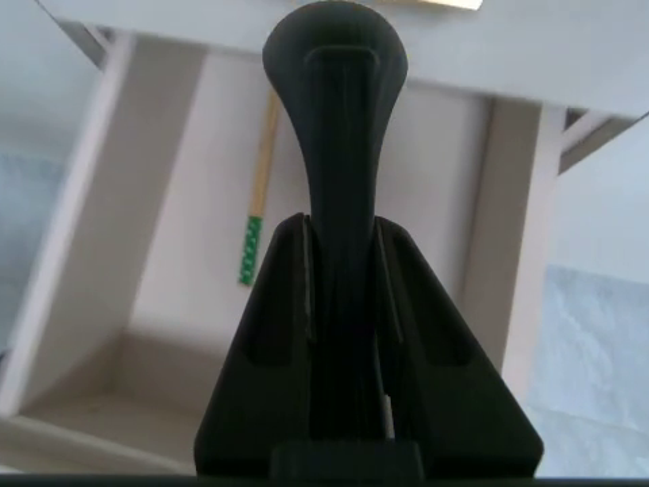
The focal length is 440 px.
Q1. What is the direct line distance between the chopstick at column 258, row 183 and the drawer at column 80, row 232 (cm)?
A1. As the crow flies, the chopstick at column 258, row 183 to the drawer at column 80, row 232 is 18.5 centimetres.

Q2. Estimate, in the real 3D scene, the distance from the point at column 629, row 337 to the point at column 150, row 448. (in cm)
A2. The Euclidean distance from the point at column 629, row 337 to the point at column 150, row 448 measures 81.1 centimetres.

Q3. What distance separates the chopstick at column 258, row 183 from the camera (cm)?
A3. The distance from the camera to the chopstick at column 258, row 183 is 46.9 centimetres.

